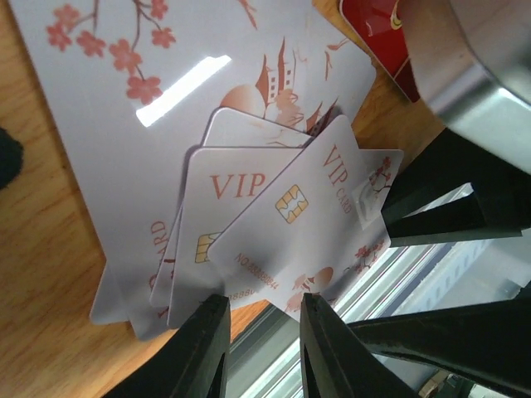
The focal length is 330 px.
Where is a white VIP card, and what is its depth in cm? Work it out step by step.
Location: (299, 230)
Endpoints: (249, 287), (365, 170)
Size in the image = √((365 − 249)² + (287 − 170)²) = 165 px
True size ≈ 5.4 cm
Distance = focal length × true size ÷ size in the image = 330 × 5.4 ÷ 165 = 10.8 cm
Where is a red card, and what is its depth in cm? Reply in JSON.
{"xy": [373, 18], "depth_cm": 8.1}
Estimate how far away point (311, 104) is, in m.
0.082
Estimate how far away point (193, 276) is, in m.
0.085
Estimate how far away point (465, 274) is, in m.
0.255
